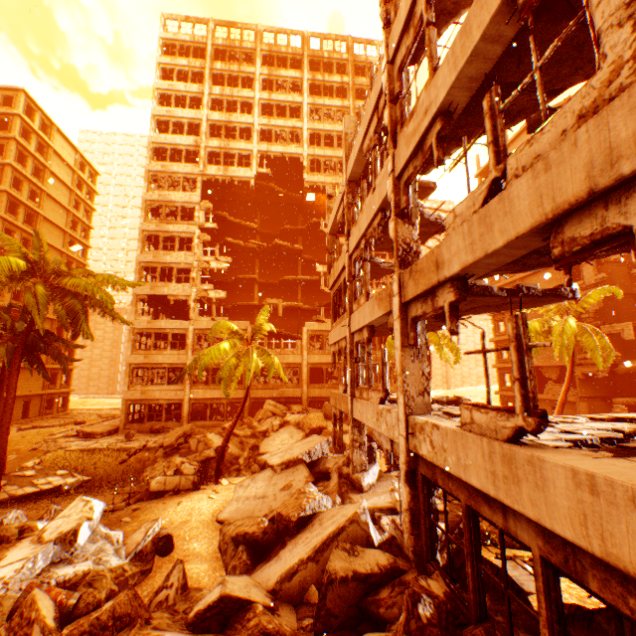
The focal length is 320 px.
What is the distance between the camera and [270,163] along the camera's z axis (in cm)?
3419

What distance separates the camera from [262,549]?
7898 mm

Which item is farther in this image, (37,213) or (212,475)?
(37,213)

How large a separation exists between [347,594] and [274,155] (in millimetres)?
34432

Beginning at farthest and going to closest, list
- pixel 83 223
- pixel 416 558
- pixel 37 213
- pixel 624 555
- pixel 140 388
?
pixel 83 223, pixel 37 213, pixel 140 388, pixel 416 558, pixel 624 555

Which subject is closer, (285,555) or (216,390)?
(285,555)

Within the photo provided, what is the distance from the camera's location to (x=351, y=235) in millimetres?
12453

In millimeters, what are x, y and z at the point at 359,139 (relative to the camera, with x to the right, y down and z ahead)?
(1428, -6175, 11008)

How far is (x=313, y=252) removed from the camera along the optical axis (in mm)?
43469

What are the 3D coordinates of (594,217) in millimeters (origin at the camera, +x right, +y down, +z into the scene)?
(2441, -890, 2805)

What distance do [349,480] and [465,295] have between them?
8735 millimetres

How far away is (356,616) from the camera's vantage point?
545cm

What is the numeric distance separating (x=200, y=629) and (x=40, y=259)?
19.2 meters

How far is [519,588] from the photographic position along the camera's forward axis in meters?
5.09

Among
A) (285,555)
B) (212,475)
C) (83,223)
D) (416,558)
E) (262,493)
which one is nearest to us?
(416,558)

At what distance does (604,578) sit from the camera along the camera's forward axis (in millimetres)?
2697

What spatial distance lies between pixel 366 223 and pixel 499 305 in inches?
177

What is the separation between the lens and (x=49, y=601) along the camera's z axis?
4.89 metres

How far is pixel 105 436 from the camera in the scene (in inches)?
974

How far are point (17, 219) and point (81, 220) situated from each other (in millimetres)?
11528

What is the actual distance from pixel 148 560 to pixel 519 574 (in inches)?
330

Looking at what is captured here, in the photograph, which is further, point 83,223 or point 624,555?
point 83,223

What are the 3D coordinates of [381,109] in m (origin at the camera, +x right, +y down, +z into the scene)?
(1.78, -5.86, 8.95)
